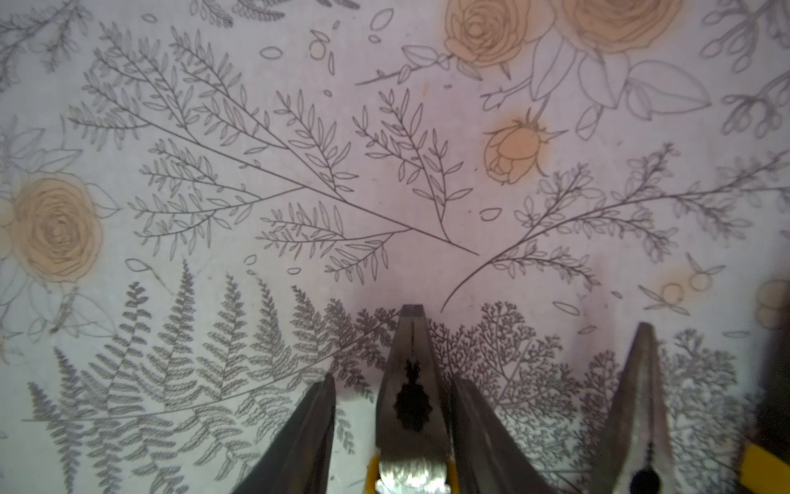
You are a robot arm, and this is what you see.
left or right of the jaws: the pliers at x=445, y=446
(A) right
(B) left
A
